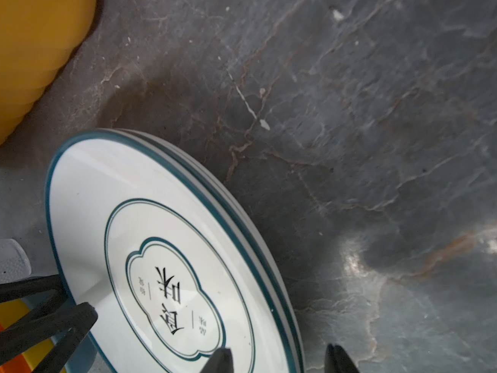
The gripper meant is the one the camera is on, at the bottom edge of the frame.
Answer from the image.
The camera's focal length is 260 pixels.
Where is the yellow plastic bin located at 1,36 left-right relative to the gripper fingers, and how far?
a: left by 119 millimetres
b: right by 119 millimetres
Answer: a
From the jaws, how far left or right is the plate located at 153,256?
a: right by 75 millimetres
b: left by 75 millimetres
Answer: b
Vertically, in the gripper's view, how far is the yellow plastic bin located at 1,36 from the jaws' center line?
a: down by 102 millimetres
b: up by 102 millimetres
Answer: b
